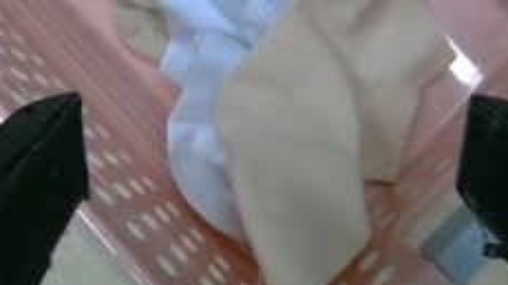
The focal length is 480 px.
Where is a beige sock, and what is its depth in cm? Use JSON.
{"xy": [319, 93], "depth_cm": 18.4}
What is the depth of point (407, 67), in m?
0.21
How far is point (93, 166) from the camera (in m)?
0.17
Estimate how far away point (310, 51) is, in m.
0.19
